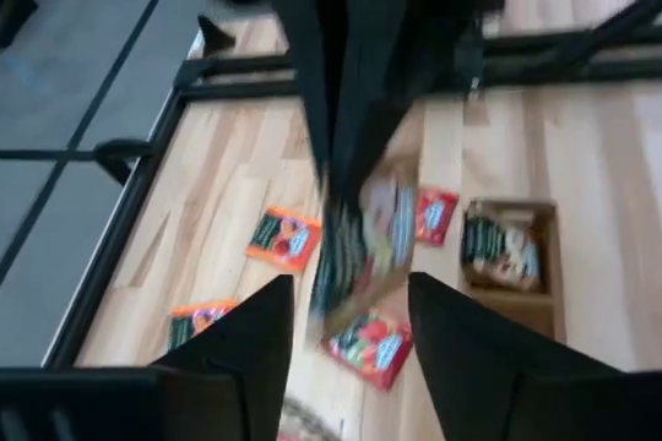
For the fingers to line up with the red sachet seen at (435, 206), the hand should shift 11.4 centimeters to the right.
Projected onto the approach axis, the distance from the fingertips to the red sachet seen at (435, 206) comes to 30.5 centimeters.
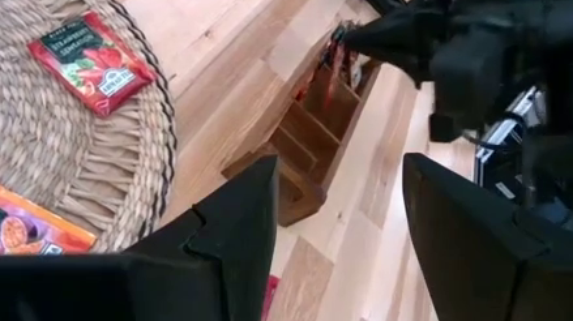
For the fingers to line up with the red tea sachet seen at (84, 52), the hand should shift 18.3 centimeters to the left.
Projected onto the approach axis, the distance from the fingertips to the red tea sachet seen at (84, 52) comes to 22.4 centimeters.
